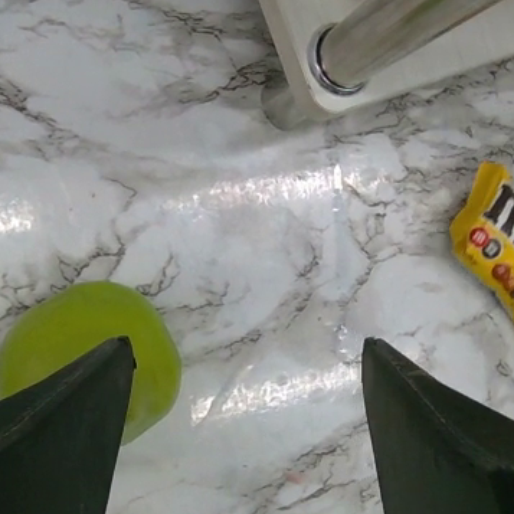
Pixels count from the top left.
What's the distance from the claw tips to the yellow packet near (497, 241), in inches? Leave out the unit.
9
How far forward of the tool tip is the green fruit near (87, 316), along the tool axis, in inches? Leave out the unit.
2
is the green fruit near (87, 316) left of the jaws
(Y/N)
Y
